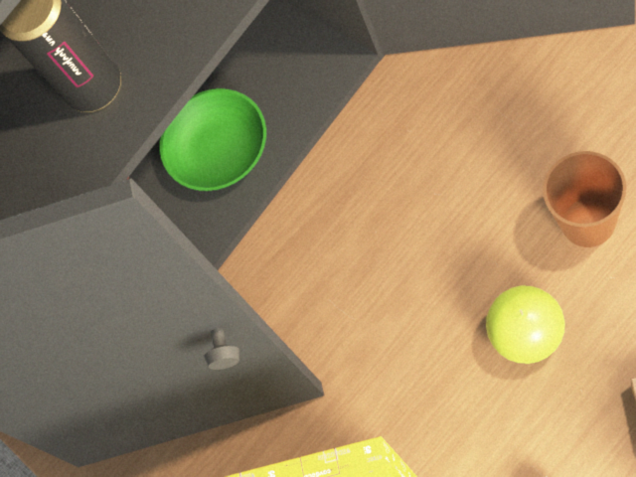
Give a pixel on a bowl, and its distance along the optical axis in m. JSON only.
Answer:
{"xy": [214, 140], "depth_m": 1.350}

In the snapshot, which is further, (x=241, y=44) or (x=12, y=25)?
(x=241, y=44)

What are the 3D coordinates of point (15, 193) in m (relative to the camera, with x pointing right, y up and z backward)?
(-0.254, 0.038, -1.096)

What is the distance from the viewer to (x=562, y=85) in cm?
130.0

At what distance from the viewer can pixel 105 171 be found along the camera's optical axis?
1083 millimetres

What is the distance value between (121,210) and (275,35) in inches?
24.62

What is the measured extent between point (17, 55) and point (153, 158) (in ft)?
0.820

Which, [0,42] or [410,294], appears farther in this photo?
[410,294]

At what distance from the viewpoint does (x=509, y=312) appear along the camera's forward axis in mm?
1166

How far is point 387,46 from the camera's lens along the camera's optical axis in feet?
4.391

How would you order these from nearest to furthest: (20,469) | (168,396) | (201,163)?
(168,396), (201,163), (20,469)

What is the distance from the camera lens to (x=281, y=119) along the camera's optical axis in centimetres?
134.5

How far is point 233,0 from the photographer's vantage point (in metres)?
1.113

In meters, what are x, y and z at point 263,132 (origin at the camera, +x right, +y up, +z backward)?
(-0.055, 0.107, -1.316)

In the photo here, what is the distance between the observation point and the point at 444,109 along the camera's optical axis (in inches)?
52.01

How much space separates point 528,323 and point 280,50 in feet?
1.363

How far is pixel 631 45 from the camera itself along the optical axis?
129.8 cm

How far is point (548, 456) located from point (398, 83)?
1.352ft
